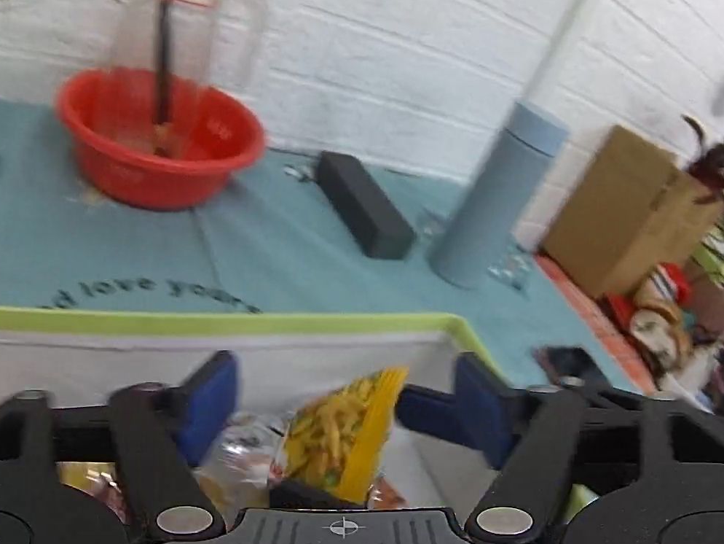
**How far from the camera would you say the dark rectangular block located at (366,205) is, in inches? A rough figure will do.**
21 inches

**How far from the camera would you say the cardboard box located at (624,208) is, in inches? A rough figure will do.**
31 inches

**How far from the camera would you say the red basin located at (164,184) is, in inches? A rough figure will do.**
16 inches

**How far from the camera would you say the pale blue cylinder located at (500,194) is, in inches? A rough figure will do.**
19 inches

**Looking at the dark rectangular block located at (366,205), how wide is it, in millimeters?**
57 millimeters

